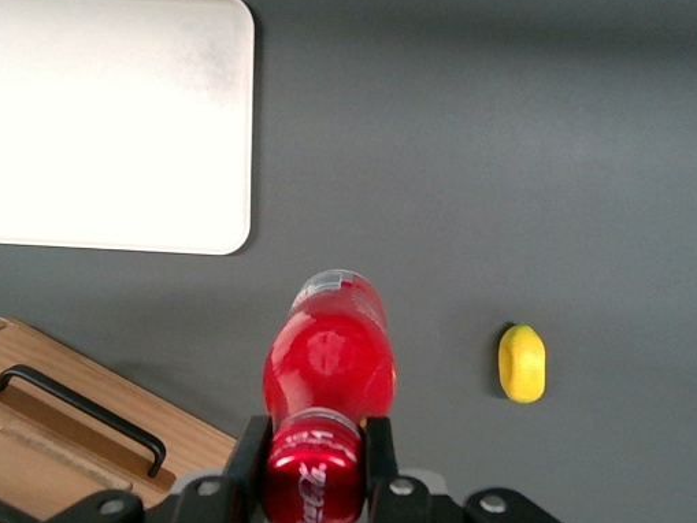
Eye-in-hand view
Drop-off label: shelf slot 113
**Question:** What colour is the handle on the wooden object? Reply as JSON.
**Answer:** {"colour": "black"}

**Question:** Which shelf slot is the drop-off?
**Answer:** Slot 113

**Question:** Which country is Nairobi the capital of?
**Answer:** Kenya

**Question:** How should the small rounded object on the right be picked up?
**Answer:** Close the gripper gently around its narrower sides and lift it straight up.

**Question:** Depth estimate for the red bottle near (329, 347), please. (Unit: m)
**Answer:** The camera is 0.184 meters from the red bottle near (329, 347).

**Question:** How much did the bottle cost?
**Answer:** I can't tell the bottle's price from a photo.

